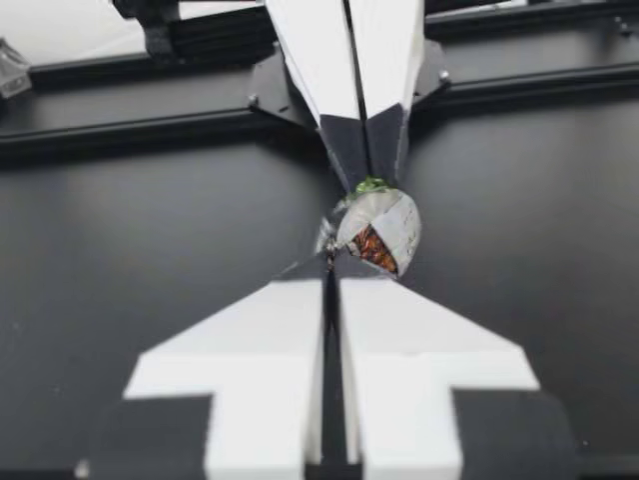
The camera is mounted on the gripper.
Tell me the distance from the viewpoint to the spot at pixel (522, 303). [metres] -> around 0.413m
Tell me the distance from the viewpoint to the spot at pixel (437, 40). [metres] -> around 0.720m
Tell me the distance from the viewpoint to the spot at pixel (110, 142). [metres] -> around 0.640m
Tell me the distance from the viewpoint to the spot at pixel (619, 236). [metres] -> around 0.449m
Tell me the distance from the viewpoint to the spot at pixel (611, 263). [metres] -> around 0.430m
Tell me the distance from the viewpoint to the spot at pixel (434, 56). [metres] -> around 0.644m
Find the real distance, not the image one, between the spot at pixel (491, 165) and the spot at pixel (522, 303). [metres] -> around 0.157m
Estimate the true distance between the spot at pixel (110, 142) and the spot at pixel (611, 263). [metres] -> around 0.478m
